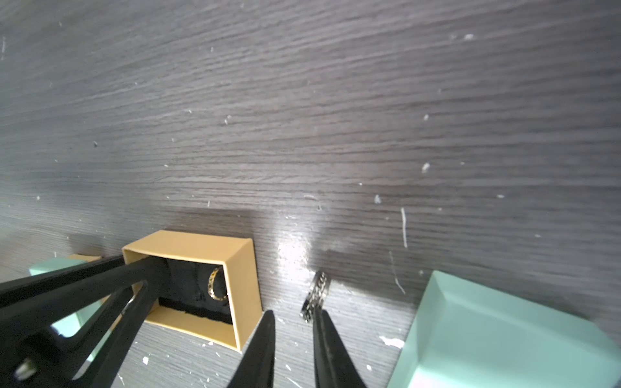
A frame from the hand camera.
How would you describe where the tan box near (229, 252) is, relative to the fingers, on all three gripper axes? No need to be exact.
Answer: left 37mm, then up 13mm, then forward 25mm
Is the black foam insert near (186, 296) left or right of the robot hand?
Answer: left
How far in front of the tool tip does the black foam insert near (186, 296) sit along the tool axis, ignoring sideways offset? No need to be exact.
Answer: around 32mm
